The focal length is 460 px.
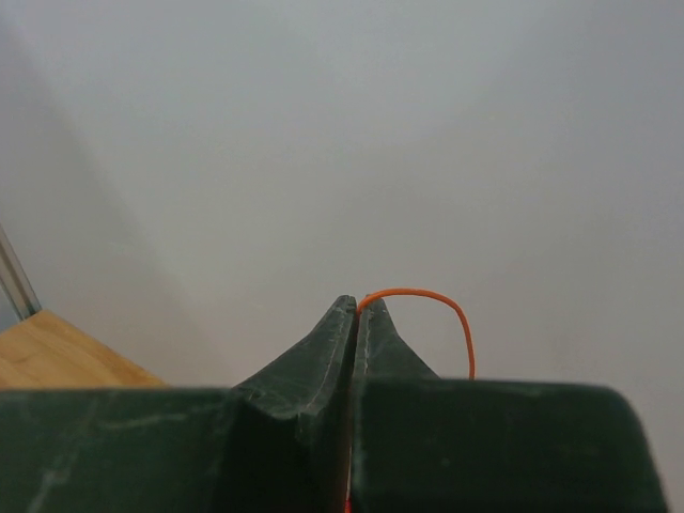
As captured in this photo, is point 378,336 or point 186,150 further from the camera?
point 186,150

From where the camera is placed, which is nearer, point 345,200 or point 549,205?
point 549,205

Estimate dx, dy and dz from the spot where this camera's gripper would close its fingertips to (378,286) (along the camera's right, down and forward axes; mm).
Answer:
(25, 7, 210)

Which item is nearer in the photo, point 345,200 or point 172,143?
point 345,200

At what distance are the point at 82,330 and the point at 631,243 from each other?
32.23 inches

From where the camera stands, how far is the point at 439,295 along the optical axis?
1.062 ft

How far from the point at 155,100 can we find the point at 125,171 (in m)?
0.109

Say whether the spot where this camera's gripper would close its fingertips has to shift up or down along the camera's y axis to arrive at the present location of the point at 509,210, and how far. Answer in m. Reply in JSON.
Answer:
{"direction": "up", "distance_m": 0.045}

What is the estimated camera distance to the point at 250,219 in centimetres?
40.8

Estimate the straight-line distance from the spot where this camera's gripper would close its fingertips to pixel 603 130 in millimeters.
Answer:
168

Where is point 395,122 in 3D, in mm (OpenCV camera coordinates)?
(34, -84, 286)

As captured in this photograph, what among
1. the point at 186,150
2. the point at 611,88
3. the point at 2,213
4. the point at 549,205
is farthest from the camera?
the point at 2,213

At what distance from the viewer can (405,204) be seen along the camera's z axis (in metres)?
0.311

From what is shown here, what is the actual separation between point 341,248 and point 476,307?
0.371 feet

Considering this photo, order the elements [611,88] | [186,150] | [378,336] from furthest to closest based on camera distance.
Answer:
[186,150], [611,88], [378,336]

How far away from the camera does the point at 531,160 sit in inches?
9.81

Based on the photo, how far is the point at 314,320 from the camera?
16.78 inches

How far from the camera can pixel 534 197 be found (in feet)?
0.845

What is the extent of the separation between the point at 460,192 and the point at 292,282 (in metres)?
0.190

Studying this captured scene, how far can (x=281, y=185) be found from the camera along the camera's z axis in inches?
14.50

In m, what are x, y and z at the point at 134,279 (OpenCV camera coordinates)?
(-0.259, 0.029, 0.590)

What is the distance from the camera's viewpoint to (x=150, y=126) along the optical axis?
0.427 m

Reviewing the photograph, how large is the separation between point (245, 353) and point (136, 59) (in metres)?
0.311

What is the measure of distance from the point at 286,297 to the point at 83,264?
38.0 cm

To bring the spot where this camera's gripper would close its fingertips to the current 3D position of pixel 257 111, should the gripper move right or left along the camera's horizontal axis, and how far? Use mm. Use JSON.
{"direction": "left", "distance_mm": 67}

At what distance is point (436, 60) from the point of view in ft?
0.835

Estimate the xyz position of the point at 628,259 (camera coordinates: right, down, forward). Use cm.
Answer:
(15.9, 0.1, 24.3)
